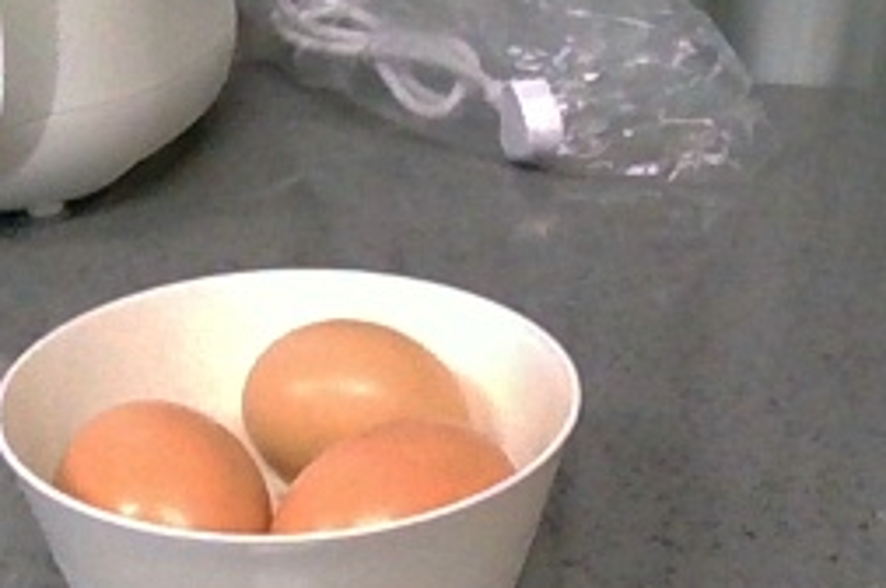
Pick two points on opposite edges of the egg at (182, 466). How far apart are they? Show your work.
Real size ≈ 3.8 cm
Opposite edges: (72, 448), (265, 480)
Size in pixels = sqrt((265 - 72)^2 + (480 - 448)^2) = 196 px
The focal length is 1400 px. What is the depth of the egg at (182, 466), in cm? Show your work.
Distance = focal length * real size / size in pixels = 1400 * 3.8 / 196 = 27.1 cm
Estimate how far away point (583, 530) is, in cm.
32.9
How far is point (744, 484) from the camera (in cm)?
34.8
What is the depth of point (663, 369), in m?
0.41
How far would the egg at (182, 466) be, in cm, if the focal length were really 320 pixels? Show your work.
Distance = focal length * real size / size in pixels = 320 * 3.8 / 196 = 6.2 cm
